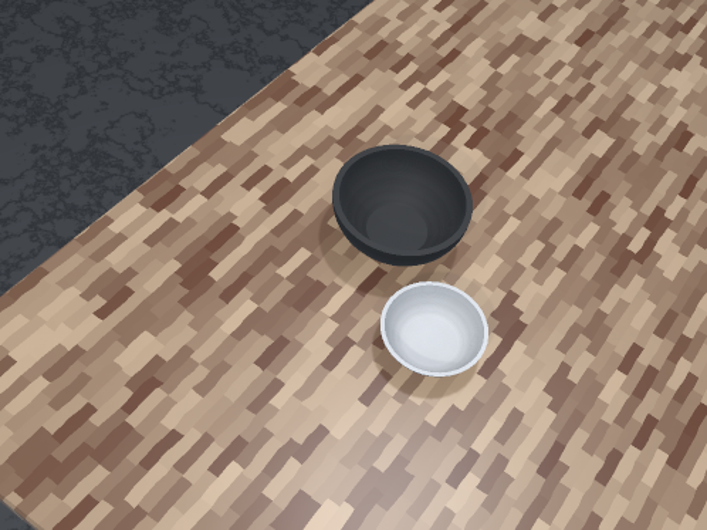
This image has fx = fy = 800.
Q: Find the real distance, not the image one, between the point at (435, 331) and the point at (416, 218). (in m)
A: 0.104m
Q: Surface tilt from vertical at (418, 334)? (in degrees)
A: 90 degrees
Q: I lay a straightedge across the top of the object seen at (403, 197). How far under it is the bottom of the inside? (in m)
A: 0.038m
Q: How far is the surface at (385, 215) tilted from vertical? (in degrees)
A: 90 degrees
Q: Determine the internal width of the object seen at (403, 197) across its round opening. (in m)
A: 0.095m
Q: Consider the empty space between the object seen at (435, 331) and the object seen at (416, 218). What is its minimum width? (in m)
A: 0.013m
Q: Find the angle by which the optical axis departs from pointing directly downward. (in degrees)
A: 35 degrees
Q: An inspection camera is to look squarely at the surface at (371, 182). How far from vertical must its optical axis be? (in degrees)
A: 52 degrees
